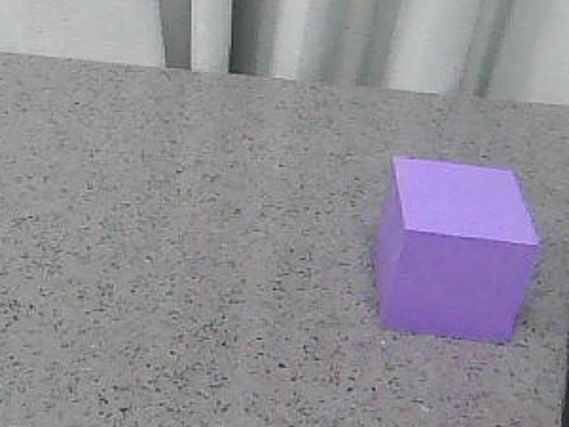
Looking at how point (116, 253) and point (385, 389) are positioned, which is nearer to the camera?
point (385, 389)

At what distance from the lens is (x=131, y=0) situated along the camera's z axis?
612 mm

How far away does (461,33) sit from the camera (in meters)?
0.64

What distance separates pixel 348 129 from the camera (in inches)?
23.59

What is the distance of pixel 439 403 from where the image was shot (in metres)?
0.42

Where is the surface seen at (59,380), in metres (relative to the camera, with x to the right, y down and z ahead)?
(-0.095, 0.070, 0.402)

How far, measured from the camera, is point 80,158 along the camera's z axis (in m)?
0.54

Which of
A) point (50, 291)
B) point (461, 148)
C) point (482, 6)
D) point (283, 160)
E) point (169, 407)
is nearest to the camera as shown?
point (169, 407)

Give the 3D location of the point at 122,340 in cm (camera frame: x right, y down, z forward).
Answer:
(-7.3, 5.7, 42.4)

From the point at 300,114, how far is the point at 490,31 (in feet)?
0.57

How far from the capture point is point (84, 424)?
384mm

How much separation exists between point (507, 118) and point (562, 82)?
0.06 metres

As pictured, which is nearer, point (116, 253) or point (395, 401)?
point (395, 401)

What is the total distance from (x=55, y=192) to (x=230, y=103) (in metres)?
0.15

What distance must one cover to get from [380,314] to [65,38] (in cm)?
31.0

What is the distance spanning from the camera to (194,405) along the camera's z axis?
0.40 m

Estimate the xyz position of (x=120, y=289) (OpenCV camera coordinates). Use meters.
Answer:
(-0.079, 0.036, 0.450)

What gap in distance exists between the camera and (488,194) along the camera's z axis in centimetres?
44.7

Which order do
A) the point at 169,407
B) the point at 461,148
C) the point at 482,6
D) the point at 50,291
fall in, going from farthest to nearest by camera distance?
the point at 482,6 > the point at 461,148 > the point at 50,291 > the point at 169,407

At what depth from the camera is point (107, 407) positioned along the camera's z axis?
0.39 m

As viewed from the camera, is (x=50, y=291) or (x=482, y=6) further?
(x=482, y=6)

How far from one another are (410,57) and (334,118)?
0.08 meters

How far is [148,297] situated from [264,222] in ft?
0.28
